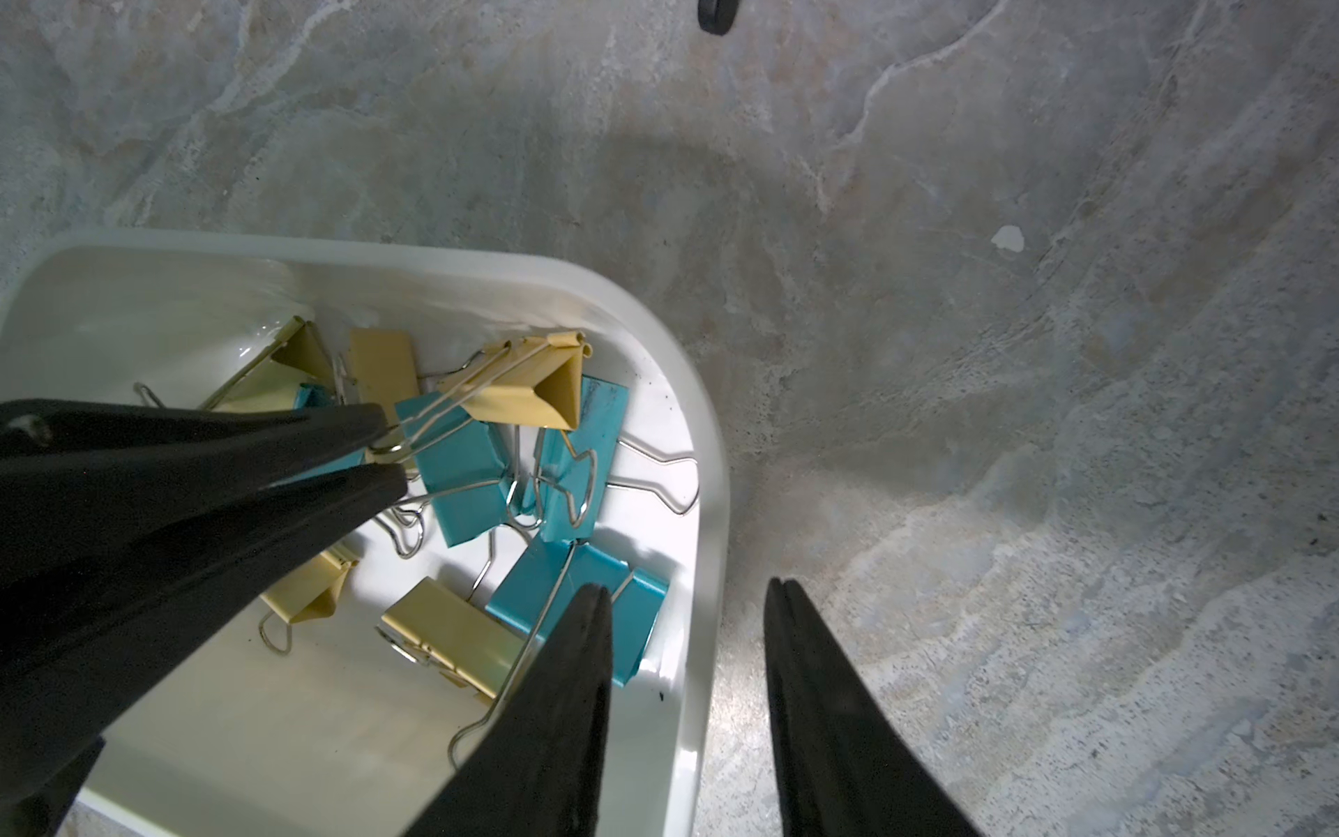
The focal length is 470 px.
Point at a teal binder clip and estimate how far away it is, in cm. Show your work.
Location: (462, 466)
Edges: (445, 415), (474, 537)
Apparent size = √((474 - 445)² + (537 - 415)²) = 125 px
True size ≈ 4.5 cm
Distance = focal length × true size / apparent size = 470 × 4.5 / 125 = 16.9 cm
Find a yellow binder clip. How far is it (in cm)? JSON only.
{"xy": [304, 594], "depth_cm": 19.2}
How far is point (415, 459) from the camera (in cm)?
17.6
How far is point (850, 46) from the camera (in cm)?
16.0
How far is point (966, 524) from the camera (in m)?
0.143
